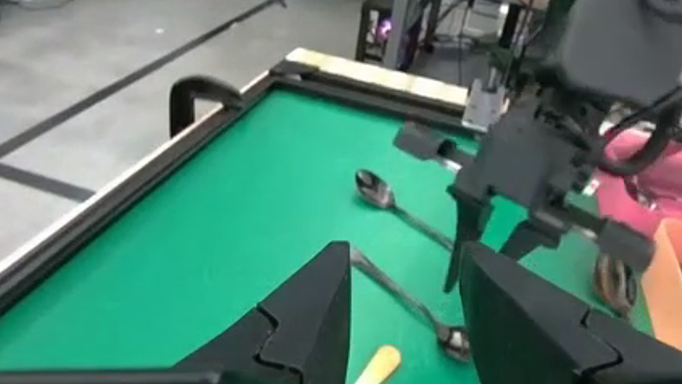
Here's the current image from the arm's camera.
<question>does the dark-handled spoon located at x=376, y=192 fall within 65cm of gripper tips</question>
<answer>yes</answer>
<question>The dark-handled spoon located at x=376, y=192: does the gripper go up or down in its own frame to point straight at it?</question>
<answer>down</answer>
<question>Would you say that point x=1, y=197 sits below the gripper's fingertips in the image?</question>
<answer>no</answer>
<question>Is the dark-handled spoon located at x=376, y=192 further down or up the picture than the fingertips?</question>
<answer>up</answer>
